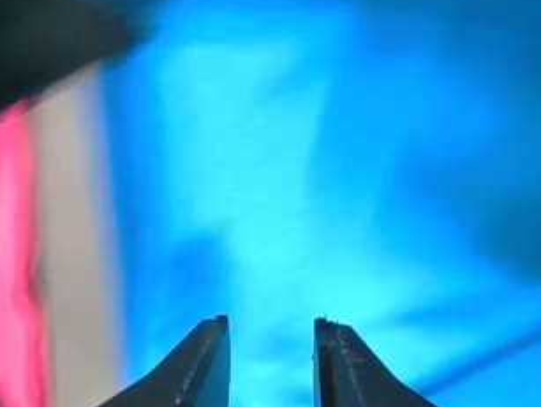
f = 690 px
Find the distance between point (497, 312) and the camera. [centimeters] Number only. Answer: 18
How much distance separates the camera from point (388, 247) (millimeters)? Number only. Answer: 193
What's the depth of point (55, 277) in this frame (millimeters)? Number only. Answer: 323
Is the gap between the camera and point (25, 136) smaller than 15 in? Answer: yes
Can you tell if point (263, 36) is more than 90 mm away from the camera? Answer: yes
